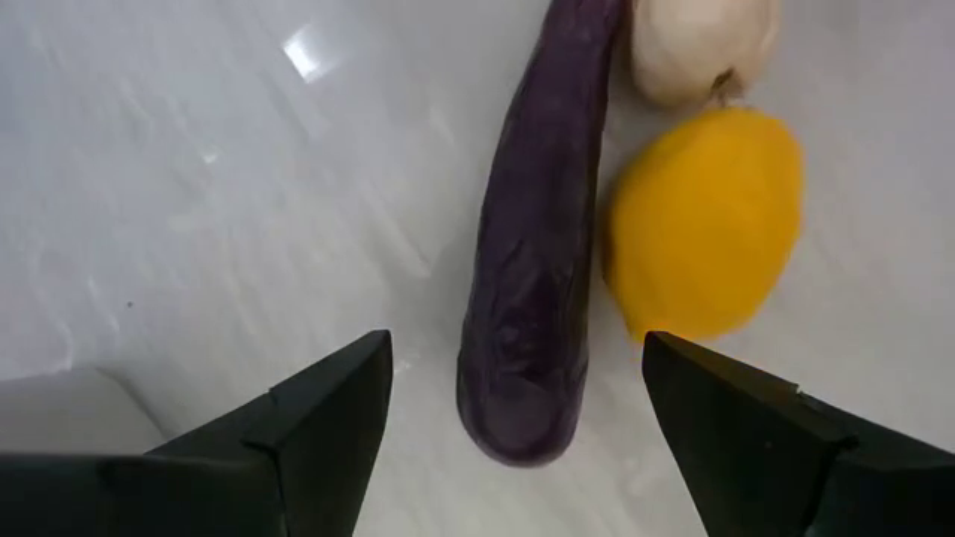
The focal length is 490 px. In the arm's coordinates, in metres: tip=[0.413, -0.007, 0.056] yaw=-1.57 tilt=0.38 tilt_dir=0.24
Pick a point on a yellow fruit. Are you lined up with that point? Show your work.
Yellow fruit: at (703, 224)
Going straight down, the gripper lands at: (527, 343)
Offset right in the image ≈ 0.045 m
Offset up in the image ≈ 0.032 m
Image right, in the arm's axes = (cos(yaw), sin(yaw)) = (cos(-1.57), sin(-1.57)) = (0.001, -1.000)
Image up, in the arm's axes = (-sin(yaw), cos(yaw)) = (1.000, 0.001)
Move = offset right × image right + offset up × image up = 0.045 × (0.001, -1.000) + 0.032 × (1.000, 0.001) = (0.032, -0.045) m
Goal = tip + move = (0.413, -0.007) + (0.032, -0.045) = (0.445, -0.052) m
Length of the move = √(0.032² + (-0.045)²) = 0.055 m
Lined up (within 0.02 m)? 0.055 ≥ 0.02, so no
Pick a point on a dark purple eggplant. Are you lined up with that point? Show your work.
Dark purple eggplant: at (530, 284)
Going straight down, the gripper lands at: (527, 343)
Offset right in the image ≈ 0.001 m
Offset up in the image ≈ 0.017 m
Image right, in the arm's axes = (cos(yaw), sin(yaw)) = (cos(-1.57), sin(-1.57)) = (0.001, -1.000)
Image up, in the arm's axes = (-sin(yaw), cos(yaw)) = (1.000, 0.001)
Move = offset right × image right + offset up × image up = 0.001 × (0.001, -1.000) + 0.017 × (1.000, 0.001) = (0.017, -0.001) m
Goal = tip + move = (0.413, -0.007) + (0.017, -0.001) = (0.430, -0.008) m
Length of the move = √(0.017² + (-0.001)²) = 0.017 m
Lined up (within 0.02 m)? 0.017 < 0.02, so yes
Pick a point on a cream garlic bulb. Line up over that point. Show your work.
Cream garlic bulb: at (697, 44)
Going straight down, the gripper lands at: (527, 343)
Offset right in the image ≈ 0.045 m
Offset up in the image ≈ 0.080 m
Image right, in the arm's axes = (cos(yaw), sin(yaw)) = (cos(-1.57), sin(-1.57)) = (0.001, -1.000)
Image up, in the arm's axes = (-sin(yaw), cos(yaw)) = (1.000, 0.001)
Move = offset right × image right + offset up × image up = 0.045 × (0.001, -1.000) + 0.080 × (1.000, 0.001) = (0.080, -0.045) m
Goal = tip + move = (0.413, -0.007) + (0.080, -0.045) = (0.493, -0.052) m
Length of the move = √(0.080² + (-0.045)²) = 0.092 m
Lined up before the move (within 0.02 m)? 0.092 ≥ 0.02, so no
